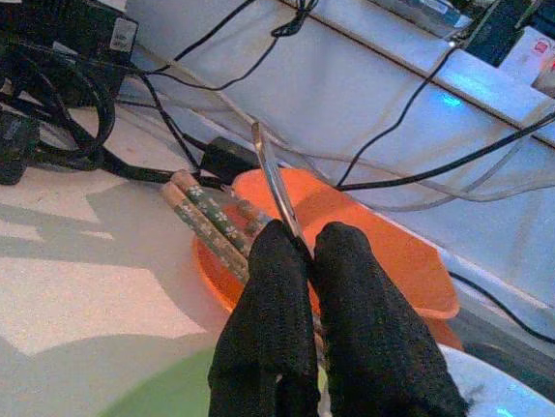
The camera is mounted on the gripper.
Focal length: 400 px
the point at [213, 81] rearward offset from the thin metal utensil handle at [274, 177] = 37 centimeters
depth of the point at [224, 100] = 47 centimeters
the point at [49, 375] distance from viewpoint = 16 centimeters
lens-to-point at [543, 128] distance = 41 centimeters
sensor-to-point at [122, 78] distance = 46 centimeters
the point at [492, 385] camera distance = 18 centimeters
